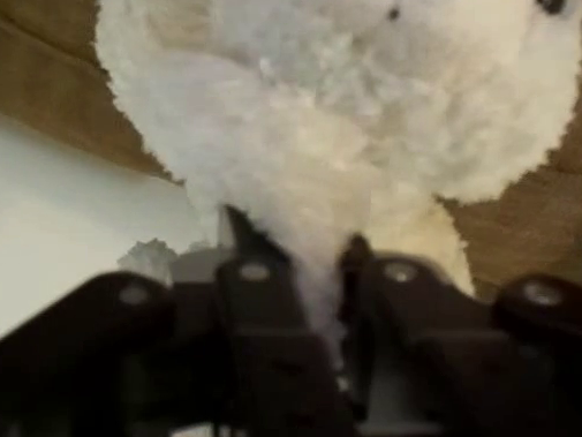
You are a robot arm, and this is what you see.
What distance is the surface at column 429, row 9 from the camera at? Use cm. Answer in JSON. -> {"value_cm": 14.0}
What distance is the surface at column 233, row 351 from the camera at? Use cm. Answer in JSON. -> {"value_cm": 10.3}
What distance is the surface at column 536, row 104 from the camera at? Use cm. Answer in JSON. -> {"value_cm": 15.9}
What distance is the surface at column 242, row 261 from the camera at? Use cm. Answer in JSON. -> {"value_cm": 13.2}
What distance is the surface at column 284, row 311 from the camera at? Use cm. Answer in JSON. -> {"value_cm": 11.9}
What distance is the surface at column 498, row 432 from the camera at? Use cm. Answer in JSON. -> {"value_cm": 9.4}
